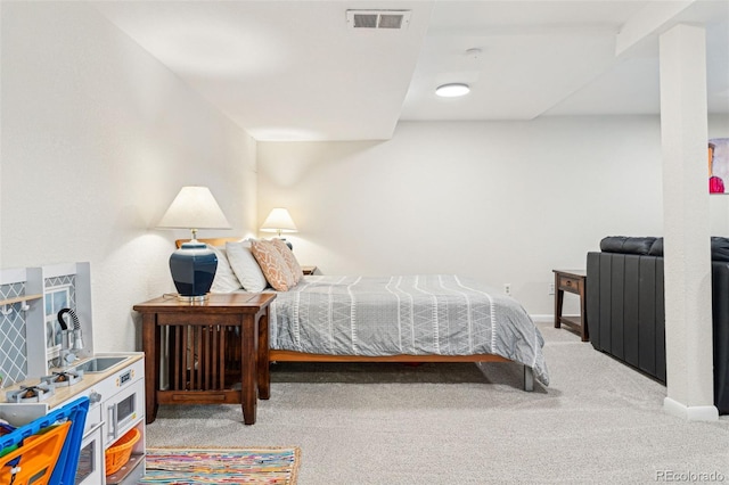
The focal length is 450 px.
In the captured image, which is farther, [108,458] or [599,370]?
[599,370]

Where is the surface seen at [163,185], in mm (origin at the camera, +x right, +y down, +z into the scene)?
(-1321, -378, 2949)

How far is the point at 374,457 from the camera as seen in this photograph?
2.11 metres

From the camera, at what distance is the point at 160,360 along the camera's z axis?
259 cm

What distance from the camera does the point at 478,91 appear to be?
14.1ft

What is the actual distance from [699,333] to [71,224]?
3.27 meters

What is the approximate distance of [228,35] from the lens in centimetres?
252

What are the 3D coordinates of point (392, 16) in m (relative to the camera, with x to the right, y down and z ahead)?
(0.14, -1.16, 2.31)

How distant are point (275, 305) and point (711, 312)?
103 inches

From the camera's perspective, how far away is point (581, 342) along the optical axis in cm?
440

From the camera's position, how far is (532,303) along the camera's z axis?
5438mm

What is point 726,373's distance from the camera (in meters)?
2.48

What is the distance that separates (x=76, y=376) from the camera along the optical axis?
1.60m

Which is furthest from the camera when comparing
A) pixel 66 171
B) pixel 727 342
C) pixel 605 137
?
pixel 605 137

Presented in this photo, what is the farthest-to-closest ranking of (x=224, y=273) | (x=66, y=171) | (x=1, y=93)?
(x=224, y=273) > (x=66, y=171) > (x=1, y=93)

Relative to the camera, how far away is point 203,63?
288cm

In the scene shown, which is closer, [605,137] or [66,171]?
[66,171]

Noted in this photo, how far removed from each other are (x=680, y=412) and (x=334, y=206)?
154 inches

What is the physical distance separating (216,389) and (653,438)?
2.34 m

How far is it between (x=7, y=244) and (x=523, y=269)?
4995 millimetres

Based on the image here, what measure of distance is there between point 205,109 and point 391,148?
7.98 ft

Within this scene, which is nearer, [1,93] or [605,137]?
[1,93]

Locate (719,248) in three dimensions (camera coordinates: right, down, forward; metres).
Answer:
(2.07, 0.04, 2.62)
